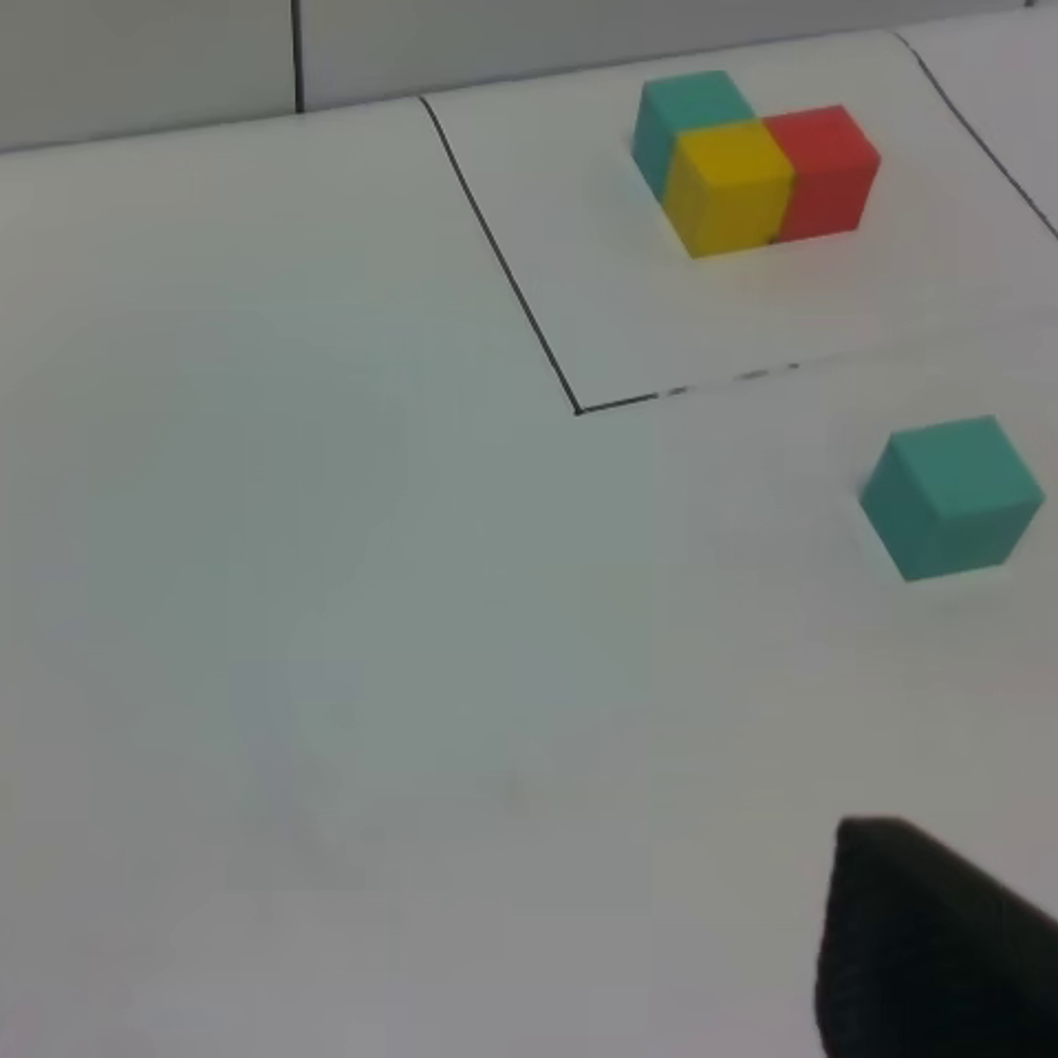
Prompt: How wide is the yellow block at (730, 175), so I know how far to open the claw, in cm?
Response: The true width of the yellow block at (730, 175) is 5.6 cm.

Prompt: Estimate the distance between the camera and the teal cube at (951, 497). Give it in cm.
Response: In this image, the depth of the teal cube at (951, 497) is roughly 46.4 cm.

